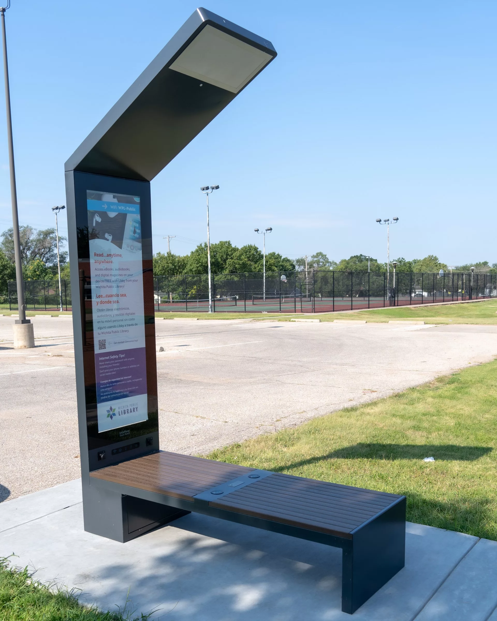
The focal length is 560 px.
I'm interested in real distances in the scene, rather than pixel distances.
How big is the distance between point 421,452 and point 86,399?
10.9 ft

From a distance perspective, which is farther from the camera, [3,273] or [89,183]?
[3,273]

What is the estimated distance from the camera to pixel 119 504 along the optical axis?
359 centimetres

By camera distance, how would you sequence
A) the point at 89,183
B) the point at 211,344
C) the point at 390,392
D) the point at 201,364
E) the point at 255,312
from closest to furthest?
the point at 89,183 < the point at 390,392 < the point at 201,364 < the point at 211,344 < the point at 255,312

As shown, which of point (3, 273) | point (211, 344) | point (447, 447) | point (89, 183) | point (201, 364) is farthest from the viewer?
point (3, 273)

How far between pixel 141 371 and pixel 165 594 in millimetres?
1536

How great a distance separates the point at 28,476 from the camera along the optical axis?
5184mm

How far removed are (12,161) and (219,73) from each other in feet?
45.1

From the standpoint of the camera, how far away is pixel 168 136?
3729 mm

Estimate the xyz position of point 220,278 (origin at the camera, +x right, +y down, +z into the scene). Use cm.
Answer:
(-241, -279, 4834)

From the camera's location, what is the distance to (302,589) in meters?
3.00

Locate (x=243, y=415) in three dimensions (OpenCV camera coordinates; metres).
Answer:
(-0.06, 1.40, 7.44)

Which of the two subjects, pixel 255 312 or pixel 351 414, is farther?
pixel 255 312

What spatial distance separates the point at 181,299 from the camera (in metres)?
49.0

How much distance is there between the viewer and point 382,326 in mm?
23219

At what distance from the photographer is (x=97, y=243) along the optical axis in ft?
12.1

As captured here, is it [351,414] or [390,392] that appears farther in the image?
[390,392]

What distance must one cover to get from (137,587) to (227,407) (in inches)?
194

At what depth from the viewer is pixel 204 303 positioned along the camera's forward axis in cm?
4991

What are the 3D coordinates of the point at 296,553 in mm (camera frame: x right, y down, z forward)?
(296, 1507, 3469)

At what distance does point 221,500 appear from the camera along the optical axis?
3096mm

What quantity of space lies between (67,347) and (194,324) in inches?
417

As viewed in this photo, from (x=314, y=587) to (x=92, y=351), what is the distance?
77.0 inches
